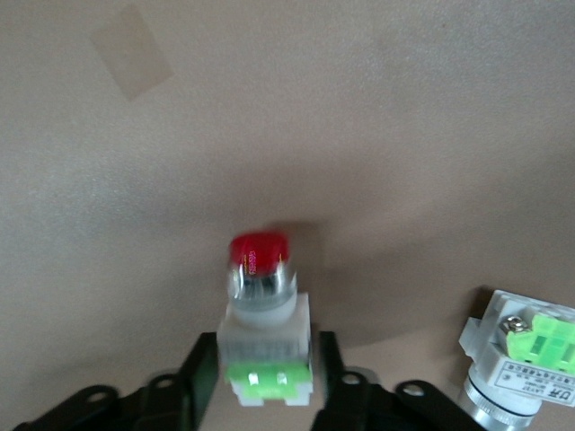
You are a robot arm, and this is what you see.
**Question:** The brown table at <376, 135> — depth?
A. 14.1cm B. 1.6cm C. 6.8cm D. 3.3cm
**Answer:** A

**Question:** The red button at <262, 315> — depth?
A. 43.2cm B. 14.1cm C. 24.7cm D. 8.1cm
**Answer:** B

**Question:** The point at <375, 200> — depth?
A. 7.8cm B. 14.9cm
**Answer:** B

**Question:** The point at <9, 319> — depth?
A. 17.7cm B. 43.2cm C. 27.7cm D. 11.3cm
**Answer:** A

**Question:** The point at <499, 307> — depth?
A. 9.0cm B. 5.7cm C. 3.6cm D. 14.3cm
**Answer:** D

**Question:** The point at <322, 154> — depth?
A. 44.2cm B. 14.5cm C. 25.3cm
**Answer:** B

